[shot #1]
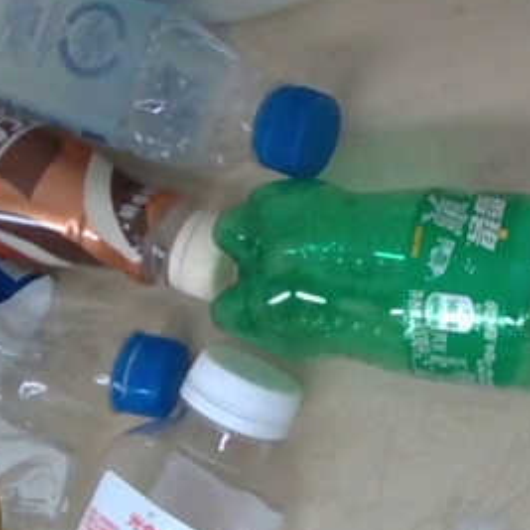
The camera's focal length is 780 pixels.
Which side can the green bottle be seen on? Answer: right
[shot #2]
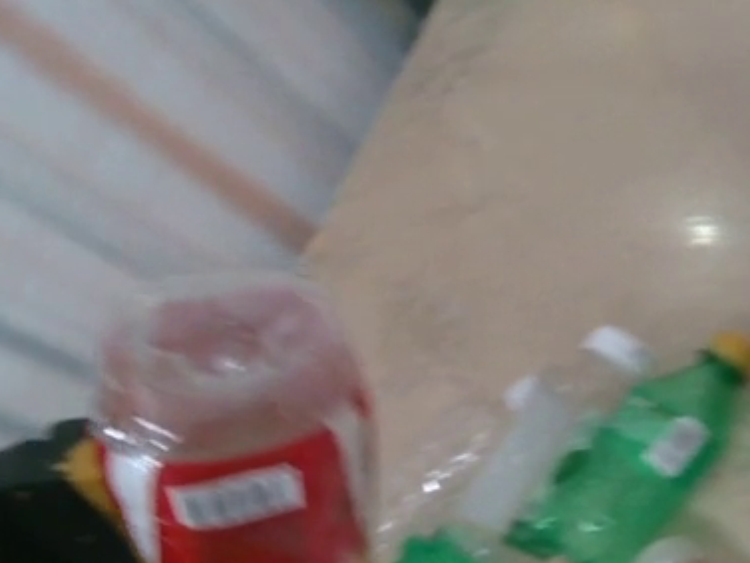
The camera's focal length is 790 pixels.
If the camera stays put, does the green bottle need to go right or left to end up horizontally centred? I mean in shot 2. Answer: left
